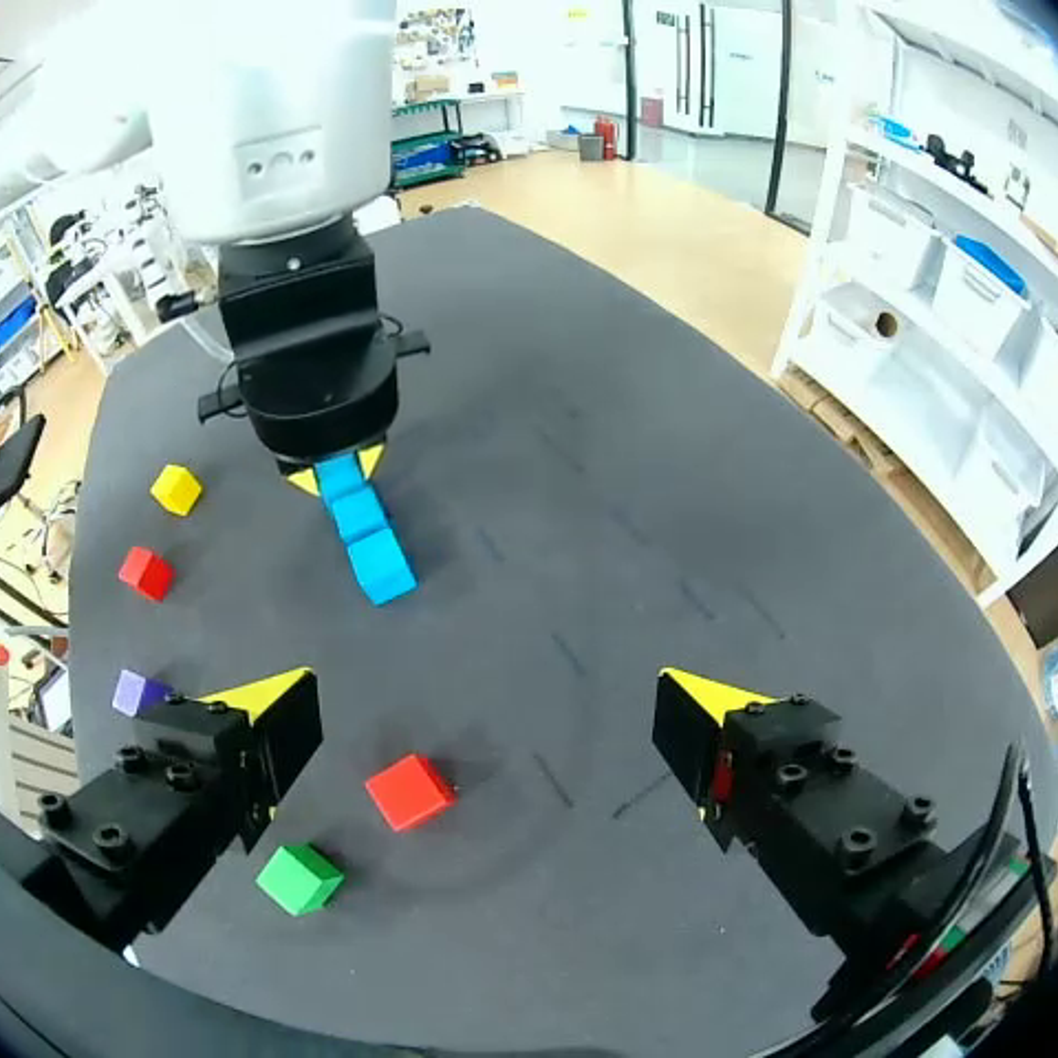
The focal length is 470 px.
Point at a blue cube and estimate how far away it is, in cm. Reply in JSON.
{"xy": [380, 563], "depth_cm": 26.5}
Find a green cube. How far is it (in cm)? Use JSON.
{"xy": [300, 880], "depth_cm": 16.0}
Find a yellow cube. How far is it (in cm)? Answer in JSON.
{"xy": [177, 486], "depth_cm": 32.5}
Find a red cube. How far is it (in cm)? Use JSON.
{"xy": [408, 792], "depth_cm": 19.0}
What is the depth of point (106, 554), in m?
0.322
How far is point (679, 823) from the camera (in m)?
0.193
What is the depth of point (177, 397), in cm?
44.2
